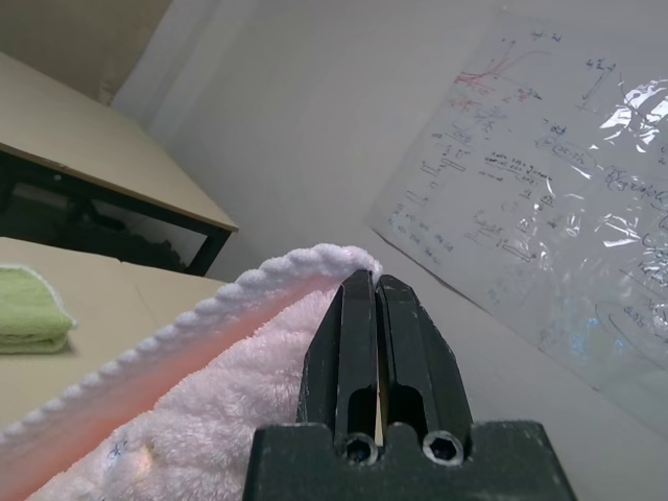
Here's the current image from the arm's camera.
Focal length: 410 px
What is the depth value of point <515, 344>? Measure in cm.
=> 132.3 cm
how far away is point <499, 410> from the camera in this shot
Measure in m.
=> 1.304 m
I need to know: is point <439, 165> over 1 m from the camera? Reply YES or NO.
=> YES
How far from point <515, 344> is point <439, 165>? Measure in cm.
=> 72.9 cm
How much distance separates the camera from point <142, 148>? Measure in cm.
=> 169.7 cm
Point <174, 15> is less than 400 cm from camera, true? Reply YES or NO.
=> YES
